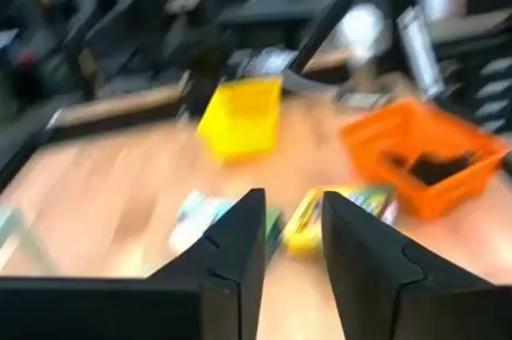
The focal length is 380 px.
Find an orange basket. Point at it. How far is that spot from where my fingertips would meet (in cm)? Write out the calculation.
Where the fingertips would meet: pixel (290, 204), depth ≈ 11.0 cm
Orange basket: pixel (408, 130), depth ≈ 49.4 cm
Forward = object depth − fingertip depth = 49.4 − 11.0 = 38.4 cm
Right of the fingertips ≈ 19.1 cm
Down from the fingertips ≈ -3.1 cm
Distance = √(forward² + right² + down²) = √(38.4² + 19.1² + (-3.1)²) = 43.0 cm
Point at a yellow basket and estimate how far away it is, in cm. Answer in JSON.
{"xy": [250, 118], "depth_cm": 65.1}
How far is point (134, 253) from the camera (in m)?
0.438
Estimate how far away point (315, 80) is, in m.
0.705
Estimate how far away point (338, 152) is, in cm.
52.6
